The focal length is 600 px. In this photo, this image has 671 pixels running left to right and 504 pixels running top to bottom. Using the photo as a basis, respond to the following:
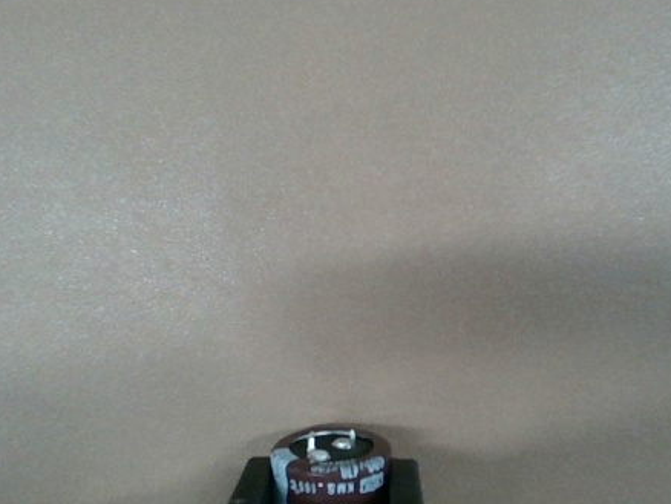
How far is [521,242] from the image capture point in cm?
16.6

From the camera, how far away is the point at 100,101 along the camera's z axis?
0.173m

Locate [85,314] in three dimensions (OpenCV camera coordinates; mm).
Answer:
(-71, 18, 172)

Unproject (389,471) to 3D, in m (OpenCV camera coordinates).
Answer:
(0.014, 0.055, 0.144)

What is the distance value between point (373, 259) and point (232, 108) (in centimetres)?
5.8

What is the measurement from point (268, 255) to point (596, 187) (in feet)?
0.311

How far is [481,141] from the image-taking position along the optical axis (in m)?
0.167

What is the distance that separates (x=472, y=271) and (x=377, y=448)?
56 mm

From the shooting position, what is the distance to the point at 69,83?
6.82 inches

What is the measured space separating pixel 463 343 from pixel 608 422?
0.048 metres

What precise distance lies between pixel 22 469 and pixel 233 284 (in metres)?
0.082

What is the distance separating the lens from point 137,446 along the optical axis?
171 mm

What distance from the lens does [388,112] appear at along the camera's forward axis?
16.8cm

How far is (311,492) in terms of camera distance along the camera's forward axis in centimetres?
13.3

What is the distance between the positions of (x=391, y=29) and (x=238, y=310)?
9.0cm

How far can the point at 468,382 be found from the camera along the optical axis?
166 millimetres

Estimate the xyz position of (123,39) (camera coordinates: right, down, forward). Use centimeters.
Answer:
(-5.9, -5.9, 17.3)

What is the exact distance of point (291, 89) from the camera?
17.0 cm
